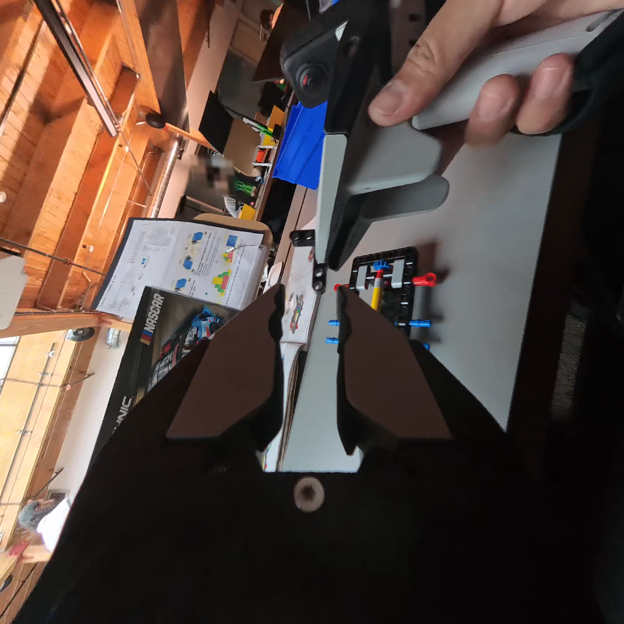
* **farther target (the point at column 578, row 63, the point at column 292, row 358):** The point at column 292, row 358
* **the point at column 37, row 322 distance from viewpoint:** 363.8 centimetres
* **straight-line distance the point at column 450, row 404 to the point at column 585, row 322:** 9.2 centimetres
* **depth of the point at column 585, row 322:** 11.2 centimetres
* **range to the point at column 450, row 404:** 7.2 centimetres
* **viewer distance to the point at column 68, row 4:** 330.6 centimetres
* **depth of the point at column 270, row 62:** 85.2 centimetres
